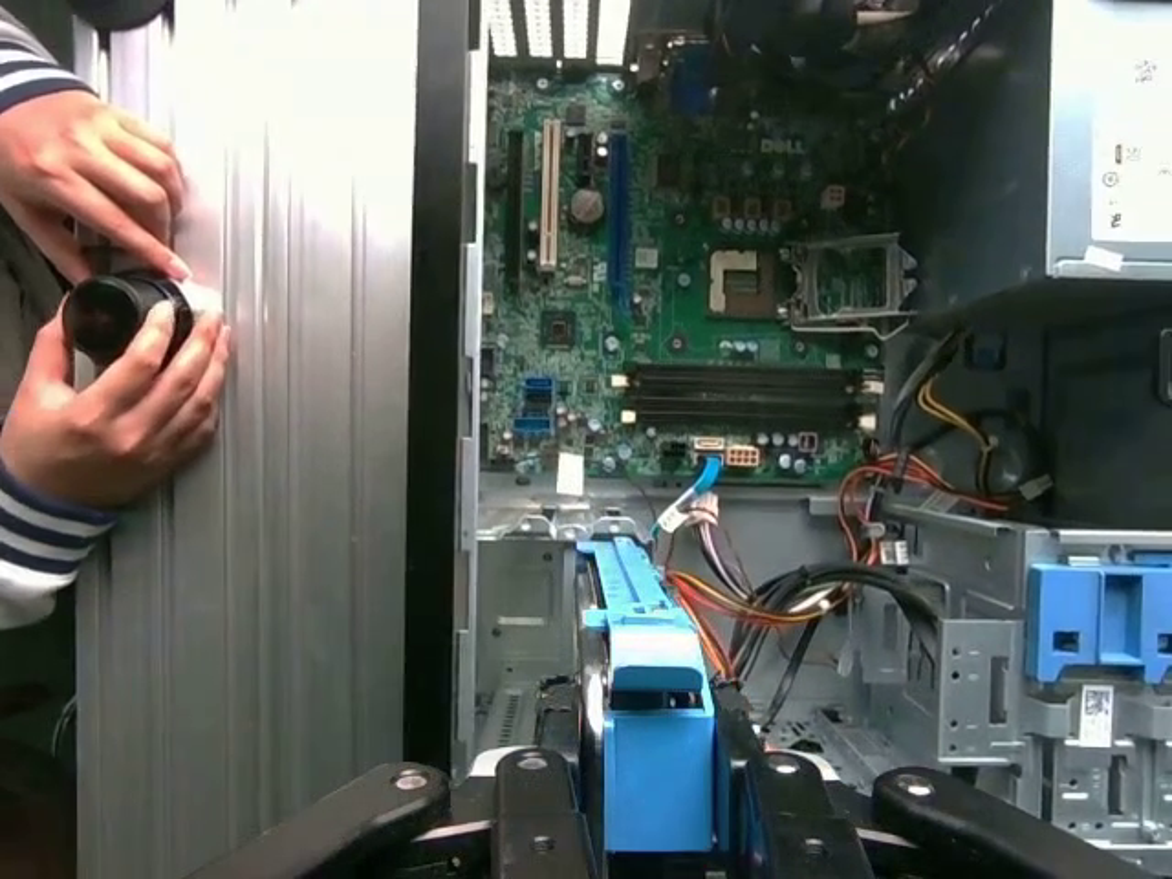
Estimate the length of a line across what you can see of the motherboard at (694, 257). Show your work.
Actual span ≈ 23.3 cm
Endpoints: (688, 476), (700, 88)
Span in pixels = √((700 − 688)² + (476 − 88)²) = 388 px
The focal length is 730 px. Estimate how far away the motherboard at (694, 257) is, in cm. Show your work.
Depth = focal length × actual span ÷ span in pixels = 730 × 23.3 ÷ 388 = 43.8 cm
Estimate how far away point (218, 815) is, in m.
0.45
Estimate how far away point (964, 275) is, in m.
0.36
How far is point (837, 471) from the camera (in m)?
0.44
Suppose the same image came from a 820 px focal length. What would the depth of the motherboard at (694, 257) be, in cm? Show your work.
Depth = focal length × actual span ÷ span in pixels = 820 × 23.3 ÷ 388 = 49.2 cm
